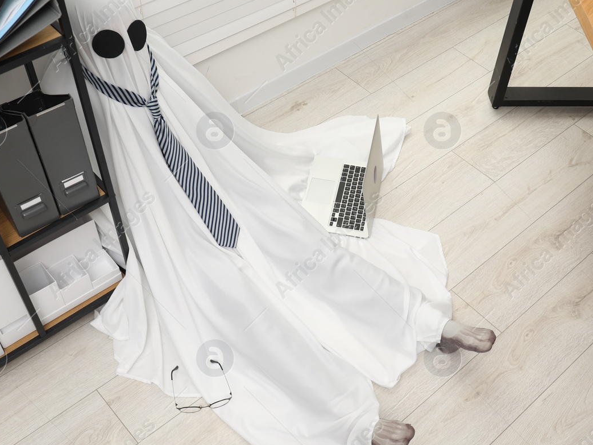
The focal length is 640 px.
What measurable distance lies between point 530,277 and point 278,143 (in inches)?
39.5

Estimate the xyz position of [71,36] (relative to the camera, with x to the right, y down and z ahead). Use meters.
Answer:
(-0.49, -0.40, 1.44)

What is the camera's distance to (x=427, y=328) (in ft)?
6.10

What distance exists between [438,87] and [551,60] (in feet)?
1.91

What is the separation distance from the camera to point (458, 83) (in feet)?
9.08

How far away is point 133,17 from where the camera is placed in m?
1.56

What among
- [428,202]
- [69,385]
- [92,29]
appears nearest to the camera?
[92,29]

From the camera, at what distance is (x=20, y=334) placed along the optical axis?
1.82 m

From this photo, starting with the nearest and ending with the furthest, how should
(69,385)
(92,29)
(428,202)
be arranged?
1. (92,29)
2. (69,385)
3. (428,202)

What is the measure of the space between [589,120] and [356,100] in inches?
38.4

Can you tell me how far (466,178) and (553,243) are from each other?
408 mm

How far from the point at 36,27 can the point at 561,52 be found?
2.39 metres

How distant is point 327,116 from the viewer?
2.61m

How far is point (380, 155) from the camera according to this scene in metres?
2.17

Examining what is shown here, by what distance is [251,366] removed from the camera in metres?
1.79

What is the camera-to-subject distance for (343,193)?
88.9 inches

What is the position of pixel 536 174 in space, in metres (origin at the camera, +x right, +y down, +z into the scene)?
(0.93, -0.18, 2.43)

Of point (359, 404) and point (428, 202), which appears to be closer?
point (359, 404)

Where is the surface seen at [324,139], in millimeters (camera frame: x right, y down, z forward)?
(108, -311, 2422)

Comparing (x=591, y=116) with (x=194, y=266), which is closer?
(x=194, y=266)

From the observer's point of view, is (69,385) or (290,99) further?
(290,99)

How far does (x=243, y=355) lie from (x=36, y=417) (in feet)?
1.94

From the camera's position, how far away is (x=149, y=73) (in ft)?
5.51
